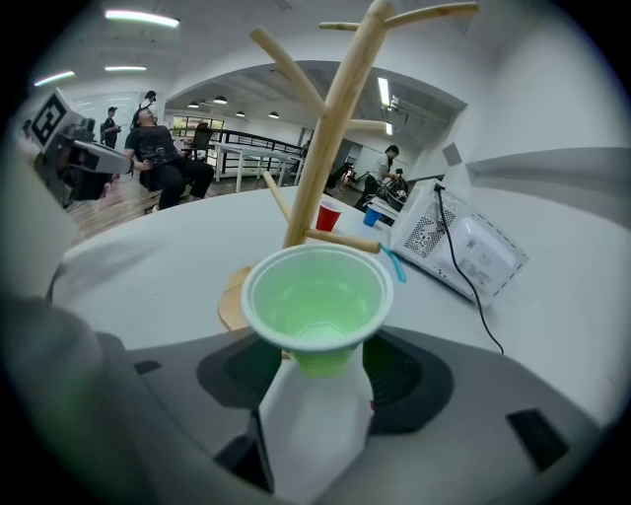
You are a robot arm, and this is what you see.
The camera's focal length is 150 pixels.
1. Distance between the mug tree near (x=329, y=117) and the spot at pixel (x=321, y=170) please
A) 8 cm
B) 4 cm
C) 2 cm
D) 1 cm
B
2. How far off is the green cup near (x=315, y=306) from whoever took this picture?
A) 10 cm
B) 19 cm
A
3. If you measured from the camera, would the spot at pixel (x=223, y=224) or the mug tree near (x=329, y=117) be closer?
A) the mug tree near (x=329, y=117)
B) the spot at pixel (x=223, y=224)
A
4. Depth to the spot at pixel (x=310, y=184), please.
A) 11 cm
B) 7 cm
A
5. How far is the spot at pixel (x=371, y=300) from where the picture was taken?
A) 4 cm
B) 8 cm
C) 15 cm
B
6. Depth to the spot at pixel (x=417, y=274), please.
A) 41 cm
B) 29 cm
A
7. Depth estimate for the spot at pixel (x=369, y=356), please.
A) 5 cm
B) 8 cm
B
